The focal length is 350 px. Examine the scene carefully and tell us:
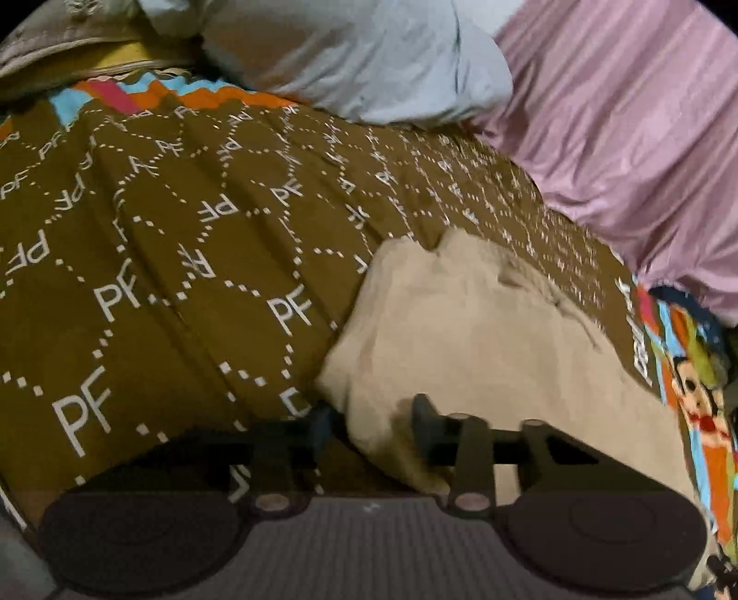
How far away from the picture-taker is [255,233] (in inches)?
9.05

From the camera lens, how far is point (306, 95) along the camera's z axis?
472 millimetres

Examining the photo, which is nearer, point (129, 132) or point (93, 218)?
point (93, 218)

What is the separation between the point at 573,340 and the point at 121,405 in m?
0.311

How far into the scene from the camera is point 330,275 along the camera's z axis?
0.788 feet

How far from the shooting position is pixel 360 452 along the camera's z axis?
148mm

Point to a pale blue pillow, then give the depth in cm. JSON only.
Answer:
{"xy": [360, 60], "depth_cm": 44.8}

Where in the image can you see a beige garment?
(466,323)

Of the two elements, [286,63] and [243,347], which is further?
[286,63]

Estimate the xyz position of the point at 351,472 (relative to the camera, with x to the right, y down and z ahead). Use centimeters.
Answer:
(-1.0, 6.8, 14.3)

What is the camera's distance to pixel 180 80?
365mm

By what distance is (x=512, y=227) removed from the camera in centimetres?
53.9

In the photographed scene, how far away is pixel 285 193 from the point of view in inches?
11.31

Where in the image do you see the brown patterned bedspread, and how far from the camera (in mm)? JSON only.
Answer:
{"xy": [152, 240], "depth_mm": 163}

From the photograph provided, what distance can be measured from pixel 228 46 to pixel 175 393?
529 millimetres

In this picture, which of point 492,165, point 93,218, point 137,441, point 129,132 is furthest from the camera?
point 492,165

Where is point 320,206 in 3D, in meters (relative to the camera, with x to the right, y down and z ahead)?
(-0.048, -0.103, 0.296)

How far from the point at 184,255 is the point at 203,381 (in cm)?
8.3

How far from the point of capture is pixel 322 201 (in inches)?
11.93

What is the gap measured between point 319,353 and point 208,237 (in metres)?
0.111
